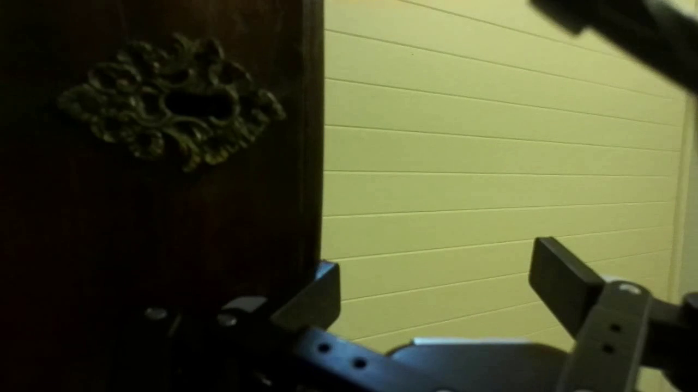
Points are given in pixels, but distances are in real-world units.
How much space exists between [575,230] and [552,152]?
23.0 centimetres

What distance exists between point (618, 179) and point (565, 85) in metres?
0.347

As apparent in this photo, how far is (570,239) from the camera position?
105.0 cm

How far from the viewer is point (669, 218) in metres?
1.277

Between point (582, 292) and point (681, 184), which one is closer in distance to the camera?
point (582, 292)

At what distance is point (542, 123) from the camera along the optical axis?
0.958 m

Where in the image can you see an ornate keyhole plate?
(179, 136)

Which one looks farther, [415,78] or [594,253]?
[594,253]

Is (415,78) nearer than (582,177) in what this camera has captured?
Yes

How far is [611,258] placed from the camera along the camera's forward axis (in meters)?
1.148

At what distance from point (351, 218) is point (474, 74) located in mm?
409

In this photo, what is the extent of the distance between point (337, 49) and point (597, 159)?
0.798 m

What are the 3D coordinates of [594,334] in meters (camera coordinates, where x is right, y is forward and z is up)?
(0.054, 0.089, -0.030)

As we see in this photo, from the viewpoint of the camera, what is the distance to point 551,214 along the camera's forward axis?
1004 millimetres

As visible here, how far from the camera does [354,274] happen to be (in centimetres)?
75.3

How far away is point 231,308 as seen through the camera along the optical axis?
109 millimetres

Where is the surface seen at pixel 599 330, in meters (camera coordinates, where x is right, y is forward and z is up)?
(0.056, 0.091, -0.030)

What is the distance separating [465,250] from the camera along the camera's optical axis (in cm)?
87.9
